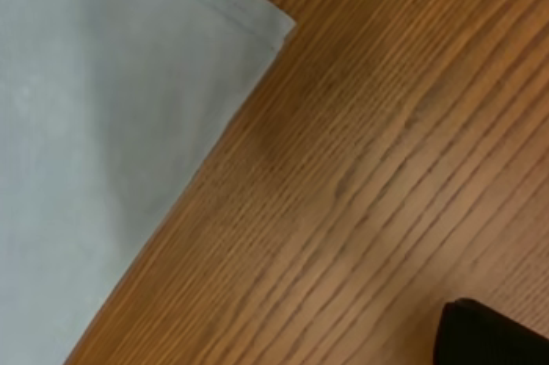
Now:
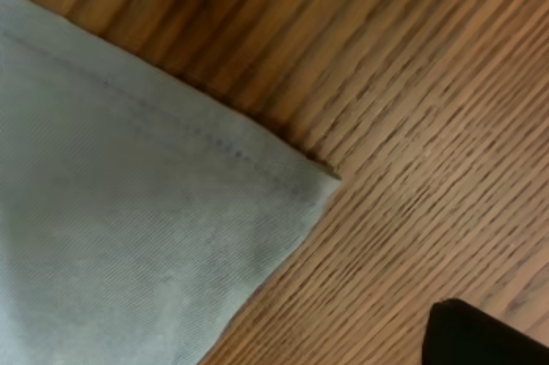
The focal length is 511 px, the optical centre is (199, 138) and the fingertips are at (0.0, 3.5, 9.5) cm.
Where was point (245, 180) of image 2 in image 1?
[238, 20]
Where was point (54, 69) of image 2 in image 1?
out of view
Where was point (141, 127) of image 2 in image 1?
out of view
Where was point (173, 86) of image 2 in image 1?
out of view
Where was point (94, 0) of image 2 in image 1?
out of view
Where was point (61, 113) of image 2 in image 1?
out of view
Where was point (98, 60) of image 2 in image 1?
out of view
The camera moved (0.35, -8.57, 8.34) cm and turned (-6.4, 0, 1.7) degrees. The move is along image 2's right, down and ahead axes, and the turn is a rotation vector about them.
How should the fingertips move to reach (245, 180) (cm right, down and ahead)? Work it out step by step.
In image 1: (238, 20)
Lens distortion: small
Corrected for the turn = (238, 20) rotated by (6.4, 0, -1.7) degrees = (235, -43)
Shift in y = -43 - 180 = -223 px
Pixels from centre = -43 - 138 = -181 px
Depth = (focal length · move down - pixels from centre · move ahead) / shift = (511 · (-8.57) - (-181) · 8.34) / (-223) = (-4379.27 - (-1509.54)) / (-223) = -2869.73 / (-223) = 12.9 cm
Right of the camera = (x - centre x) · depth / focal length = (245 - 199) · 12.9 / 511 = 1.2 cm
Down from the camera = (y - centre y) · depth / focal length = (180 - 138) · 12.9 / 511 = 1.1 cm
From the fingertips = (right, down, depth) - fingertips = (1.2, 1.1, 12.9) - (0.0, 3.5, 9.5) = (1.2, -2.4, 3.4) cm
Is that point where the fingertips would close? no
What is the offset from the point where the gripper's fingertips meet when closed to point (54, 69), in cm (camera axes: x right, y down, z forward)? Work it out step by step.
In image 1: out of view, so can't triangulate
Depth ≈ 12.0 cm
Right of the camera = (x - centre x) · depth / focal length = (54 - 199) · 12.0 / 511 = -3.4 cm
Down from the camera = (y - centre y) · depth / focal length = (69 - 138) · 12.0 / 511 = -1.6 cm
From the fingertips = (right, down, depth) - fingertips = (-3.4, -1.6, 12.0) - (0.0, 3.5, 9.5) = (-3.4, -5.1, 2.5) cm
Is that point where the fingertips would close? no
